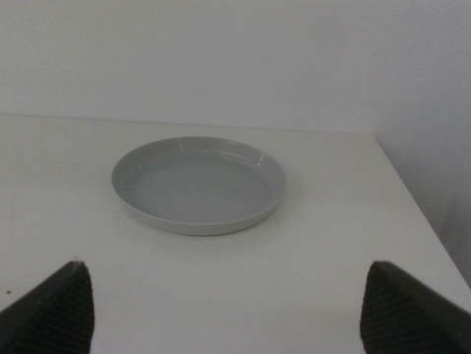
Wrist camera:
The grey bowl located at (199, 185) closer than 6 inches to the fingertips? No.
